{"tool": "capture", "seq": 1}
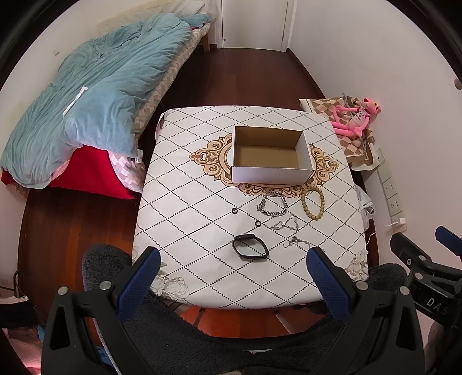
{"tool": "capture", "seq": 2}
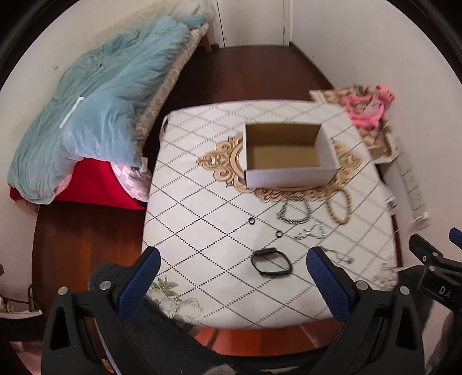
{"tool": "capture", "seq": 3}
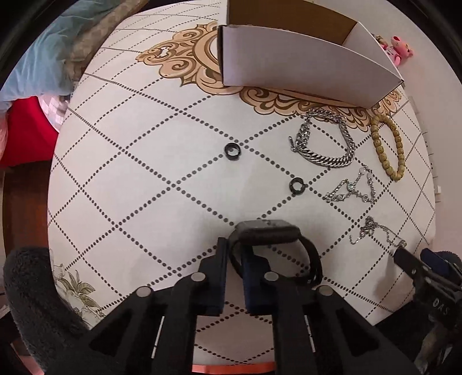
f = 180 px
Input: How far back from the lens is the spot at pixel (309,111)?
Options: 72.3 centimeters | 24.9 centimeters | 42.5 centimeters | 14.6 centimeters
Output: 14.6 centimeters
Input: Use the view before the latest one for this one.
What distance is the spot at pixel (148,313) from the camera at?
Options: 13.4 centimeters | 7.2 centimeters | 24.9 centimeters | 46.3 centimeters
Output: 24.9 centimeters
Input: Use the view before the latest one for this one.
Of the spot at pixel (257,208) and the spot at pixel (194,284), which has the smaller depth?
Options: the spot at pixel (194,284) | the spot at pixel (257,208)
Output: the spot at pixel (194,284)
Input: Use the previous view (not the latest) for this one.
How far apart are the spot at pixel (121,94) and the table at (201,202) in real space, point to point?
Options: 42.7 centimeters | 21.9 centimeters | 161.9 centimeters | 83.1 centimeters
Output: 42.7 centimeters
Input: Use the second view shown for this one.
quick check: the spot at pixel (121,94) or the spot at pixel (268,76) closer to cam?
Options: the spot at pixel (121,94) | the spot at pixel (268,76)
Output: the spot at pixel (121,94)
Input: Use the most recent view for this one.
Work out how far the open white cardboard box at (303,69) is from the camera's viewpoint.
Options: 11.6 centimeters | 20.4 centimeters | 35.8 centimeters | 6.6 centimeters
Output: 11.6 centimeters
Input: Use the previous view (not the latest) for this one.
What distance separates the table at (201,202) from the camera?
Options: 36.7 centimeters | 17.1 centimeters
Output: 36.7 centimeters
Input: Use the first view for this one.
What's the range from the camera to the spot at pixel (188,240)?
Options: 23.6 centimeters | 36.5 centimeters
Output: 36.5 centimeters
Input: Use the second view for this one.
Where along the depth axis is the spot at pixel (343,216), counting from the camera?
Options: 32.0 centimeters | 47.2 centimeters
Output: 32.0 centimeters
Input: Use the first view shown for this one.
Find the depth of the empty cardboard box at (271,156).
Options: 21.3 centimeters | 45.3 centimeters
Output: 45.3 centimeters
